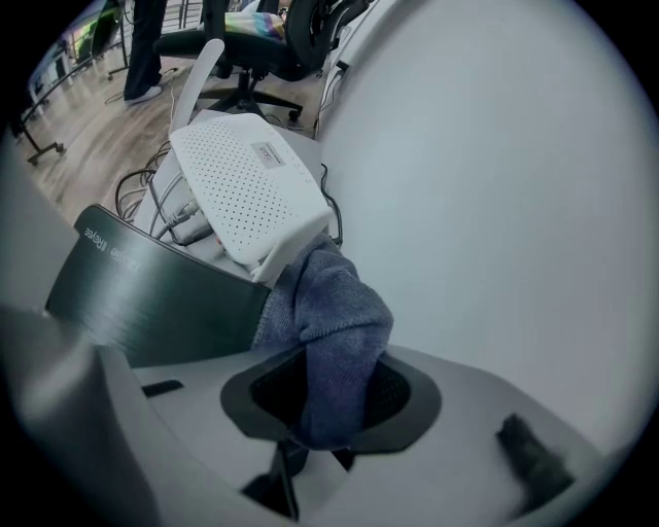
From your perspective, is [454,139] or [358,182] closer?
[454,139]

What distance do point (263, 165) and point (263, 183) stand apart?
2.3 cm

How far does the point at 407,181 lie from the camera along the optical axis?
130 mm

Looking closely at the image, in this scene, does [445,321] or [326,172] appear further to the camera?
[326,172]

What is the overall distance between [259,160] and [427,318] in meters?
0.20

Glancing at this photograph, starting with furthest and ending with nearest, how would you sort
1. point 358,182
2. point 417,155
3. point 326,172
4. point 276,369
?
point 326,172
point 358,182
point 417,155
point 276,369

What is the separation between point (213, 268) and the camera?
0.294ft

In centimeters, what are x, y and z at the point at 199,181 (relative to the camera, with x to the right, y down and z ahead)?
(-11.4, -6.9, 10.1)

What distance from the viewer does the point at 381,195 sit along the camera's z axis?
163mm

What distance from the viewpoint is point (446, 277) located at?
3.47 inches

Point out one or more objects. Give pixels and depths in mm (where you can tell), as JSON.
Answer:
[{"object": "white router", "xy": [247, 189], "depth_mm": 122}, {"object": "black router", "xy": [154, 300]}, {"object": "grey-blue cloth", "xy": [335, 308], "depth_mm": 89}]

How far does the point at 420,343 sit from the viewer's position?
9.4 centimetres

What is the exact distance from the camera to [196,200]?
0.10 metres

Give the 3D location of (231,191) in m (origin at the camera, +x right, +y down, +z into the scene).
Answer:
(-0.087, -0.061, 0.114)

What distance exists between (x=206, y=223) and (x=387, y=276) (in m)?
0.17

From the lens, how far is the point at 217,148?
11.1 centimetres

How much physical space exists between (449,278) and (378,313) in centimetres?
5.3

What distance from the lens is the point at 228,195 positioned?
0.368 feet
